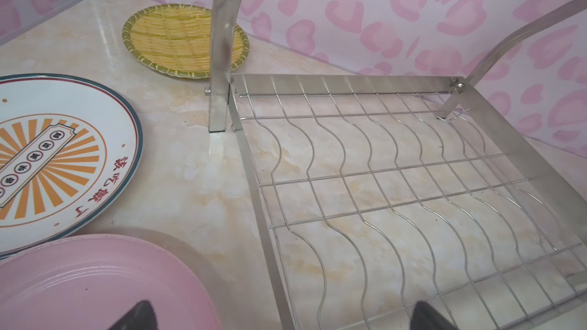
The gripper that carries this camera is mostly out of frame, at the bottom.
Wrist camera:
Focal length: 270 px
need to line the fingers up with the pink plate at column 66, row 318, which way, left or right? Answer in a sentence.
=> The side of the gripper that the pink plate at column 66, row 318 is on is the left.
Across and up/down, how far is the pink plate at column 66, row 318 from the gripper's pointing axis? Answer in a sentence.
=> Aligning the claw with the pink plate at column 66, row 318 in the gripper's own frame takes 15.5 centimetres to the left and 9.5 centimetres down.
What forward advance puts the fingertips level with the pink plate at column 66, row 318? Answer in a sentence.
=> The fingertips would come level with the pink plate at column 66, row 318 after a forward move of 6.8 centimetres.
